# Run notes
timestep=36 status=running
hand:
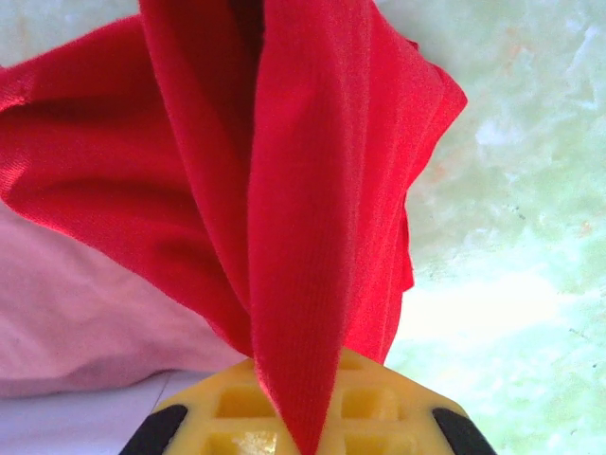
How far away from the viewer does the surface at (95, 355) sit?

28.7 centimetres

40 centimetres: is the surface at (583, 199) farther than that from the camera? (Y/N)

N

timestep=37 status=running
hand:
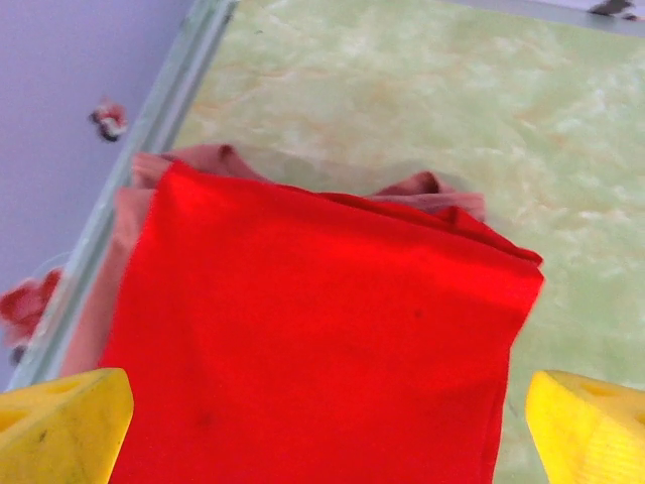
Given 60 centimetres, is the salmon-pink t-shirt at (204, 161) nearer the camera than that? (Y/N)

Y

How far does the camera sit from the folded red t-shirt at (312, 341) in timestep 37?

23.3 centimetres

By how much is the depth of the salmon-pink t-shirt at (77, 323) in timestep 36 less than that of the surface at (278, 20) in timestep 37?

9.5 centimetres

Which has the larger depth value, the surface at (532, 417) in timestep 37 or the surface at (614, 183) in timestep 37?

the surface at (614, 183) in timestep 37

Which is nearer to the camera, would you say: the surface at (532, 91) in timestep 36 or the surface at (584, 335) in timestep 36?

the surface at (532, 91) in timestep 36

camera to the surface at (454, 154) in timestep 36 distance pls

26.4 centimetres

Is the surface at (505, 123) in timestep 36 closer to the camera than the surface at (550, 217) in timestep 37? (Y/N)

Y

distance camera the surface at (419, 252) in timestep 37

22.6 centimetres

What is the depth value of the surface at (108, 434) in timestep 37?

8.5 centimetres

